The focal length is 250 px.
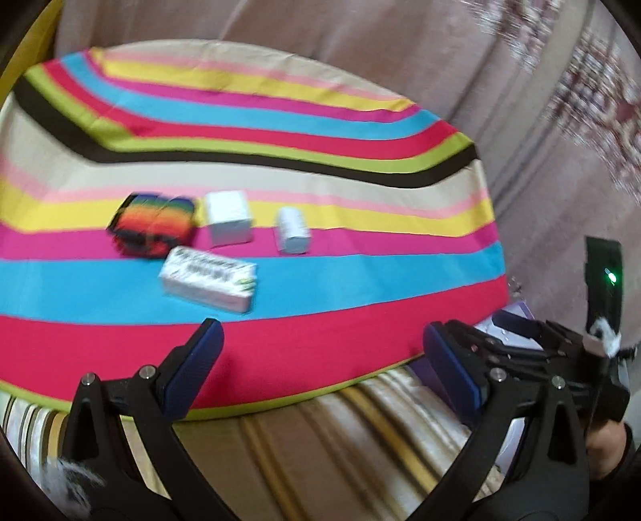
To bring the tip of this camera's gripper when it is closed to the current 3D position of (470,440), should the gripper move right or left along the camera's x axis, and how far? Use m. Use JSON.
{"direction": "right", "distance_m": 0.038}

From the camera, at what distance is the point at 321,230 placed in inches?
11.60

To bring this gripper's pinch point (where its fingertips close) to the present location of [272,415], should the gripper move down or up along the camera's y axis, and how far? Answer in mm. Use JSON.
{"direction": "down", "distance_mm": 79}

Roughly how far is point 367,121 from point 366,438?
621mm

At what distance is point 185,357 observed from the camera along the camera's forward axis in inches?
3.02

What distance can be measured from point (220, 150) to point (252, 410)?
35.0 cm

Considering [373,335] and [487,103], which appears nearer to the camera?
[373,335]

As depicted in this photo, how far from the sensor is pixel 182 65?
341 millimetres

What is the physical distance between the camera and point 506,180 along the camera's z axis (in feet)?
2.673

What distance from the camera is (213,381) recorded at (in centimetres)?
14.4

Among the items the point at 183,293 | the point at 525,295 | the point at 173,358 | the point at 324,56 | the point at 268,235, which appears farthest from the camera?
the point at 525,295

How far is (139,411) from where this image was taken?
46 mm

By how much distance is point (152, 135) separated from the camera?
0.307 m

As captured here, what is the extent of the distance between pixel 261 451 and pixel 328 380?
81 millimetres

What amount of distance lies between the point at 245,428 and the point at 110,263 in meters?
0.180

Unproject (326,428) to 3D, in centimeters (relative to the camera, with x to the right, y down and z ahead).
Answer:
(0.2, 11.6, 13.3)

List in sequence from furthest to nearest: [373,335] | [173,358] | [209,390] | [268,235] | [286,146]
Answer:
[286,146], [268,235], [373,335], [209,390], [173,358]

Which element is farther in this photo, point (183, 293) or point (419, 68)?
point (419, 68)

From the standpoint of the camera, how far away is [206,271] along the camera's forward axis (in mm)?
174

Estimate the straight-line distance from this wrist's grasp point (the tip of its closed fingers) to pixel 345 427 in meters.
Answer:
0.084

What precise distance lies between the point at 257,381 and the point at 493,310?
0.366 meters

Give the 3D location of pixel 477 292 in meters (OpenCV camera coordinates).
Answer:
(0.248, 0.066, 0.340)

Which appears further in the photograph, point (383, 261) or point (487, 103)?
point (487, 103)

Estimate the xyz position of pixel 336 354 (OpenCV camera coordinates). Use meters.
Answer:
(0.011, 0.087, 0.195)

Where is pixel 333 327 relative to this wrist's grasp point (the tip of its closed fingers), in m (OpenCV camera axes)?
(0.009, 0.032, 0.083)

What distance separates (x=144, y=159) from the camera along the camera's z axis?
26.5 cm

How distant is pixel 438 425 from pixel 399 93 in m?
0.754
